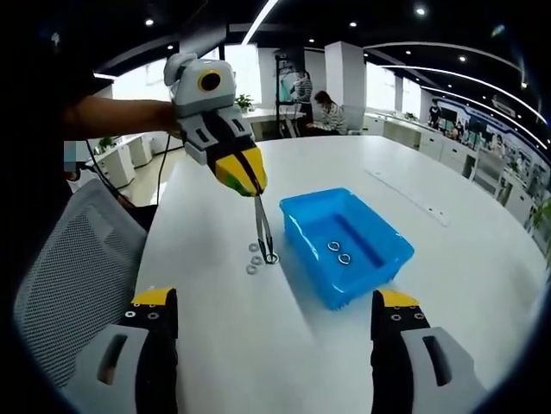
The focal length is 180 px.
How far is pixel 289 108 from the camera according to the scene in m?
2.100

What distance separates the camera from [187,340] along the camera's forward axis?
14.2 centimetres

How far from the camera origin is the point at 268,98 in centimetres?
381.7

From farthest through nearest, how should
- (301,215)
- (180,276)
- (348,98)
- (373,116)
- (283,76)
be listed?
1. (348,98)
2. (373,116)
3. (283,76)
4. (301,215)
5. (180,276)

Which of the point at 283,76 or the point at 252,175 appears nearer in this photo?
the point at 252,175

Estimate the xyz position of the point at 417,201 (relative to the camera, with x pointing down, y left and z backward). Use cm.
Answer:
(-1.5, -34.7, -34.8)

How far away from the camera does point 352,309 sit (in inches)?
6.74

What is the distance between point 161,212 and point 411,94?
6.598 meters

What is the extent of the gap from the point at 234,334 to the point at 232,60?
4702 millimetres

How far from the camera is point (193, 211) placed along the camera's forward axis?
1.156 ft

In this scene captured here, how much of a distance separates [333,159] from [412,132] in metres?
3.176

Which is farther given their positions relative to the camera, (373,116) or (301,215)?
(373,116)

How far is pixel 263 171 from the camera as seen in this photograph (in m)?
0.180

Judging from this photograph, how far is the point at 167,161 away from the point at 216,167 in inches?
150.99

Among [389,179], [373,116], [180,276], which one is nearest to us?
[180,276]

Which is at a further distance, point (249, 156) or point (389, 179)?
point (389, 179)

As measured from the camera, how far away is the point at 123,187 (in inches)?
96.08

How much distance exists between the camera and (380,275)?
5.98 inches

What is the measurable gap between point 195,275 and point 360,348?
0.223 metres

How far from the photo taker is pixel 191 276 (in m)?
0.219

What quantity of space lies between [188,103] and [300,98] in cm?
201.3

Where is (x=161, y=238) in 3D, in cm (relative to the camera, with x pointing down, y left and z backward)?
(5.6, 21.0, -28.4)

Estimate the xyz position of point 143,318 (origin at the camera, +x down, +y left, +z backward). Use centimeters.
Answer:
(5.5, 6.6, -6.0)
